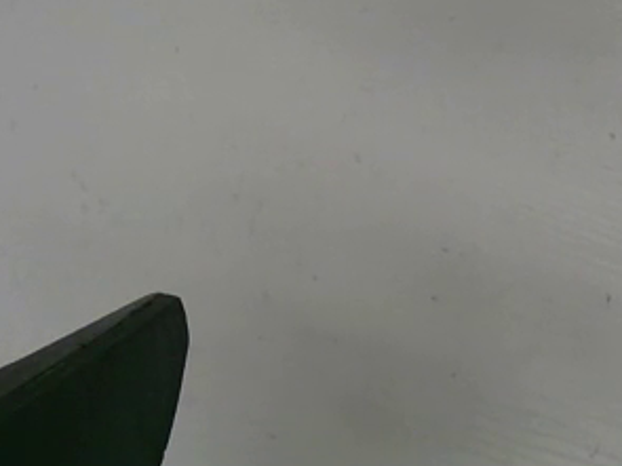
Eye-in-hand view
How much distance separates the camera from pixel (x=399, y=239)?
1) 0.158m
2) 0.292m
2) 0.292m
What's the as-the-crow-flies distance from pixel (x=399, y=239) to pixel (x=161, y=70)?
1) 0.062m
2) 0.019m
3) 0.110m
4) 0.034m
3) 0.110m
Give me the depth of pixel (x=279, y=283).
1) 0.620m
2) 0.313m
2) 0.313m
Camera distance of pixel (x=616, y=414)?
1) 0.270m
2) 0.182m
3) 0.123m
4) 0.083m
1) 0.270m
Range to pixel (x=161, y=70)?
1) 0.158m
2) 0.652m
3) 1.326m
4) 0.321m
4) 0.321m
